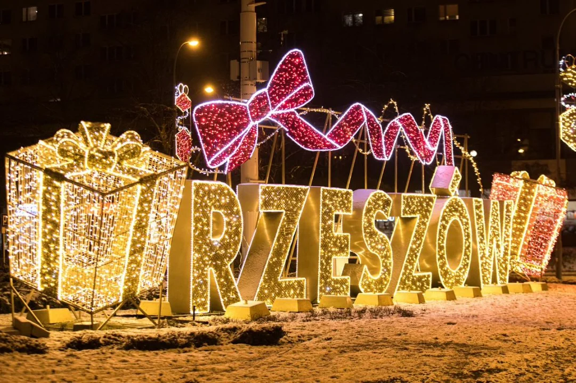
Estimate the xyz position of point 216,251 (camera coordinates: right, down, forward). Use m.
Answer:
(-1.13, 0.95, 14.23)

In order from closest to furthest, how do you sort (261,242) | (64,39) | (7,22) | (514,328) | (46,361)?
1. (46,361)
2. (514,328)
3. (261,242)
4. (64,39)
5. (7,22)

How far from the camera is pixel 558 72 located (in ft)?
80.9

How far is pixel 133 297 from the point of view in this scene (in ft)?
39.7

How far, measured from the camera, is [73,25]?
178 feet

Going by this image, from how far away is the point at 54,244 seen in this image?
1156 cm

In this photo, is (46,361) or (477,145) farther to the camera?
(477,145)

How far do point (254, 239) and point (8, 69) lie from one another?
4186cm

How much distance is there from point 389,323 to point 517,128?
3348 cm

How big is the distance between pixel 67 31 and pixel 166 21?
63.5 ft

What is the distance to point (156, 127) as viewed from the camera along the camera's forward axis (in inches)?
1124

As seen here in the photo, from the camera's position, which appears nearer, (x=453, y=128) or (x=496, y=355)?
(x=496, y=355)

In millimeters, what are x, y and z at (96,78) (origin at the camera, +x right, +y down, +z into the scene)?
(-10322, -6081, 49031)

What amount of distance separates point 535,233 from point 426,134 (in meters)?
4.31

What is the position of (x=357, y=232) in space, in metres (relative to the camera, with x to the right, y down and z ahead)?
(1.30, 0.77, 17.09)

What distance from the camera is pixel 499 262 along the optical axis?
69.4 ft

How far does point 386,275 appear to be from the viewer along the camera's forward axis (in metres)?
17.5

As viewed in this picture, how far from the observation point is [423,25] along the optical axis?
4962 centimetres

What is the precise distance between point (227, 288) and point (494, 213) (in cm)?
892

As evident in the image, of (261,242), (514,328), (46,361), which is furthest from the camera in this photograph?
(261,242)

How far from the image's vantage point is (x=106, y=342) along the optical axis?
33.6ft

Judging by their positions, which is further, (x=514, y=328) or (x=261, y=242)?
(x=261, y=242)

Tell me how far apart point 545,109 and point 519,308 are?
3100cm
